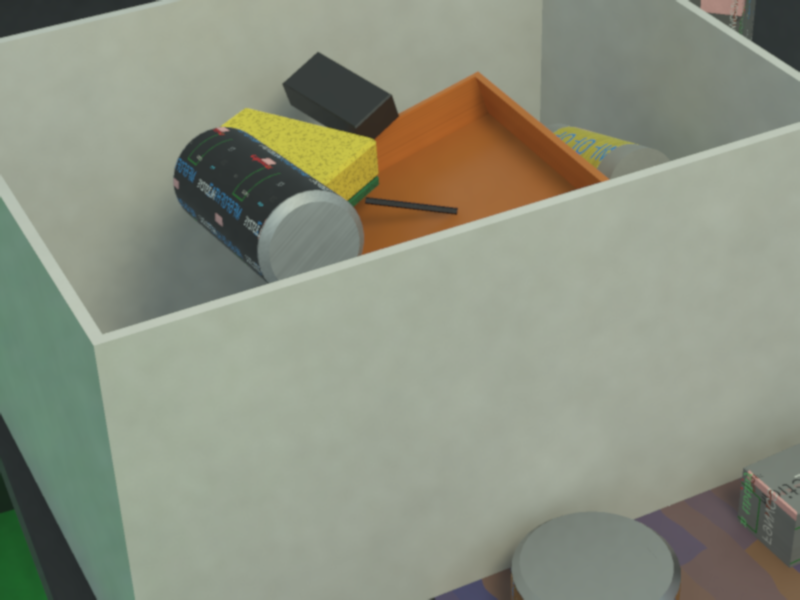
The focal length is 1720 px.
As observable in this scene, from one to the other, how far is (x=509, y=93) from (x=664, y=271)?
0.311 meters

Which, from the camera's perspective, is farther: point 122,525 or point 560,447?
point 560,447

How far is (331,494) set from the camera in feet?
2.705

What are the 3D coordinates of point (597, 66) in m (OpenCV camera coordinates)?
(0.122, -0.145, 1.068)

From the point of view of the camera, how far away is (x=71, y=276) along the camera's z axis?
1.048 metres

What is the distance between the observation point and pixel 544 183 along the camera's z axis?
3.059ft

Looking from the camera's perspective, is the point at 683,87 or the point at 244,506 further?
the point at 683,87

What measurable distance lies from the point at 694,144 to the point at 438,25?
0.617 ft

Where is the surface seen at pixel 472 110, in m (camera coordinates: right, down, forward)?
(0.042, -0.111, 1.006)

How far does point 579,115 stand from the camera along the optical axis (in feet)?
3.629

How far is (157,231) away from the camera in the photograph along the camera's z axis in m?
1.060

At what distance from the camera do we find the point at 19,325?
876 millimetres

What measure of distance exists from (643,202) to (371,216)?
196 millimetres

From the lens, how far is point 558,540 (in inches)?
34.62

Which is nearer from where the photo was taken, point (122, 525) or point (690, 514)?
point (122, 525)

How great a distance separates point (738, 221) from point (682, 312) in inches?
2.14

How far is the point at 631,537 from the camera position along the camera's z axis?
88.0 centimetres

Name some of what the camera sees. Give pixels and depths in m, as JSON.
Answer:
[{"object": "can", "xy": [264, 205], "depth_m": 0.795}]
